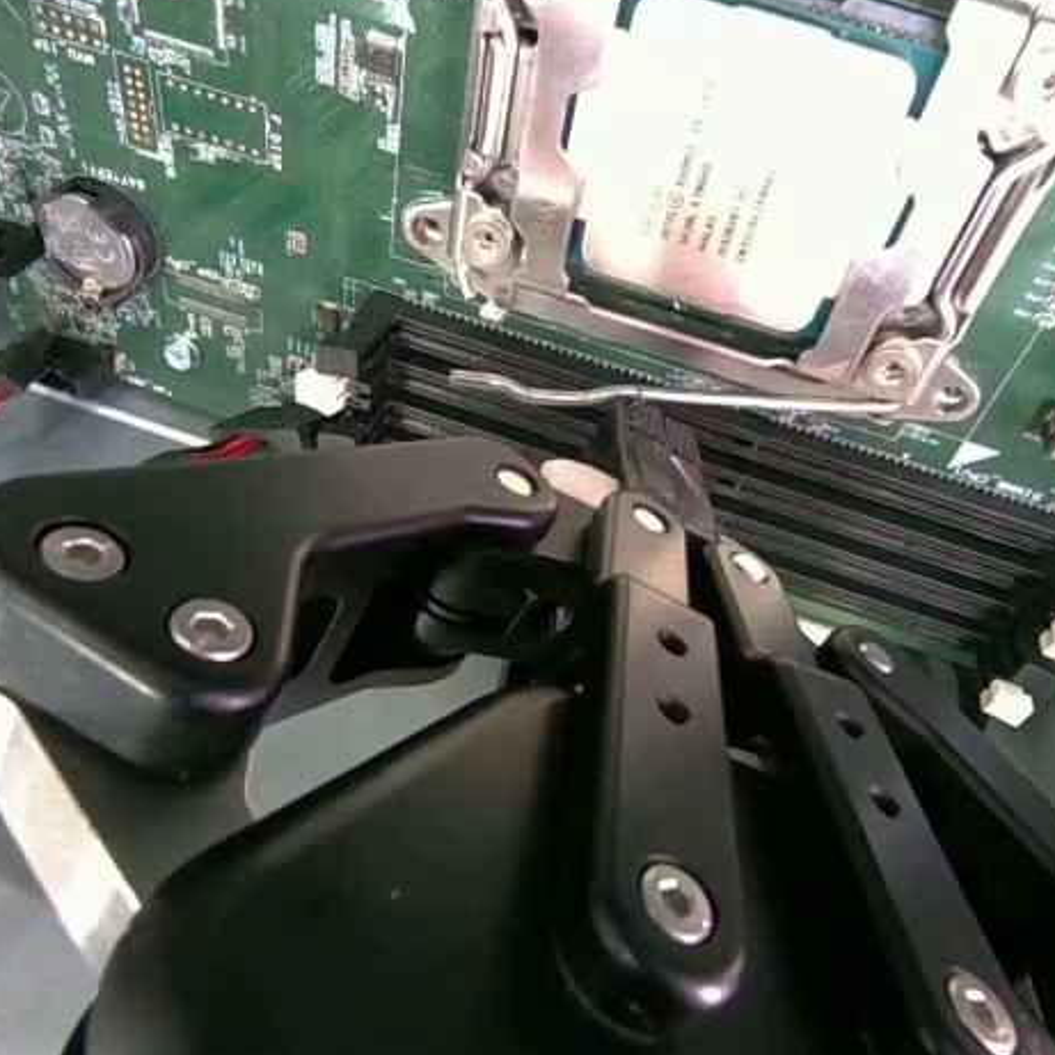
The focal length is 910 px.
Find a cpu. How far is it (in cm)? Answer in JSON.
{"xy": [758, 163], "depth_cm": 12.8}
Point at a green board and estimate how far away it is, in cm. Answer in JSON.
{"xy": [229, 197], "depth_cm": 16.4}
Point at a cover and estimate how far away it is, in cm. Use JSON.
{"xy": [527, 129], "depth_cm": 13.4}
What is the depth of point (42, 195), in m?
0.168
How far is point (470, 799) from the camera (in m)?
0.073
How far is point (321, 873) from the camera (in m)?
0.062
